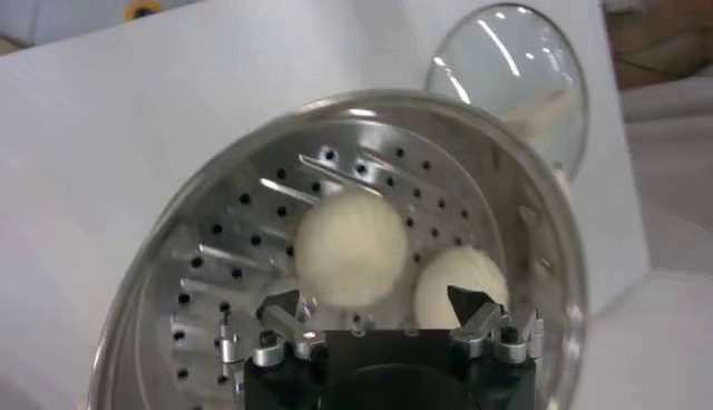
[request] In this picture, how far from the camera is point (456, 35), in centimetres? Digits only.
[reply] 45.5
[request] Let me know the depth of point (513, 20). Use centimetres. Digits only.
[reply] 48.8
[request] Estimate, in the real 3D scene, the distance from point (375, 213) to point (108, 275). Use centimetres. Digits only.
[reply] 26.4
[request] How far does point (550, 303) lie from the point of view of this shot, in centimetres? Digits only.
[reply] 27.9
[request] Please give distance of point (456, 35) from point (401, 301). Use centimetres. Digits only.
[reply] 34.7
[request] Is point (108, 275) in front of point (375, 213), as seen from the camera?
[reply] No
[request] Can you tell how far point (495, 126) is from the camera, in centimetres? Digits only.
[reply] 21.4
